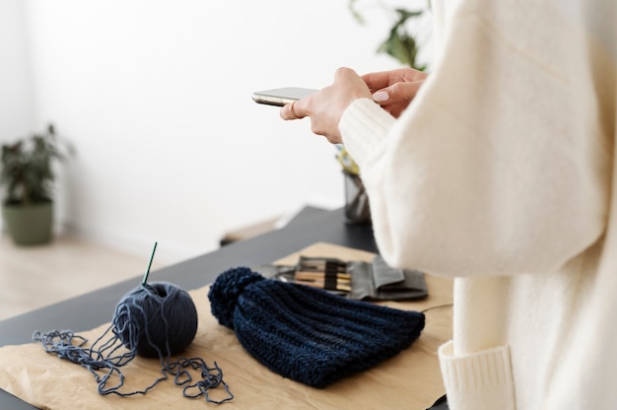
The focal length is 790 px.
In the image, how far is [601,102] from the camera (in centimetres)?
66

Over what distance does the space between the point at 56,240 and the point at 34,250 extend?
168 millimetres

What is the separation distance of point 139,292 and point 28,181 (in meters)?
2.79

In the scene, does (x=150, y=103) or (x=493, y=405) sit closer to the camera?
(x=493, y=405)

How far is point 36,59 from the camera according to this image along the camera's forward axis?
3893 mm

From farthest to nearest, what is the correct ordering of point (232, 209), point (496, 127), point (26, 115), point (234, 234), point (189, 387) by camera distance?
point (26, 115), point (232, 209), point (234, 234), point (189, 387), point (496, 127)

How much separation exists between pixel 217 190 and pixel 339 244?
1.59 metres

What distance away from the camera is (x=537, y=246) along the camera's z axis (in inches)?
24.9

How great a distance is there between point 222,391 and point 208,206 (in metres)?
2.24

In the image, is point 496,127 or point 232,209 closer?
point 496,127

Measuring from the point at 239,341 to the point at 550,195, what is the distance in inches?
25.1

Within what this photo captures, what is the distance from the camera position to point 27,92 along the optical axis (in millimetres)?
3961

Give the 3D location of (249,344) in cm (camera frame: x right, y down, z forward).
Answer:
(-8, 20, 112)

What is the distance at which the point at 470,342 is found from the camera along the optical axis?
0.75 meters

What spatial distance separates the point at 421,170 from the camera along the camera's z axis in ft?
2.07

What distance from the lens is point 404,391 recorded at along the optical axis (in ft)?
3.36

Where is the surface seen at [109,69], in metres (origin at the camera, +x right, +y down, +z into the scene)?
(-0.88, -0.60, 3.48)

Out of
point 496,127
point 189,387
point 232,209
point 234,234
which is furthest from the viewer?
point 232,209

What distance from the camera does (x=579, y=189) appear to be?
626 mm

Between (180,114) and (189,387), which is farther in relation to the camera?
(180,114)

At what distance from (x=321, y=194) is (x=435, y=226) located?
7.14 ft

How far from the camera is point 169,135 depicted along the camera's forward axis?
10.8ft

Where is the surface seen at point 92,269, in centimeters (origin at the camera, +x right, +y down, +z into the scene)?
(-97, 29, 352)
